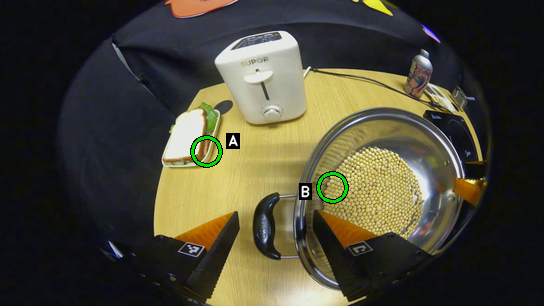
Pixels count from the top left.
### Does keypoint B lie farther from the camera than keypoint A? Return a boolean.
false

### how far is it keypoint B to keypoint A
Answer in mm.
219

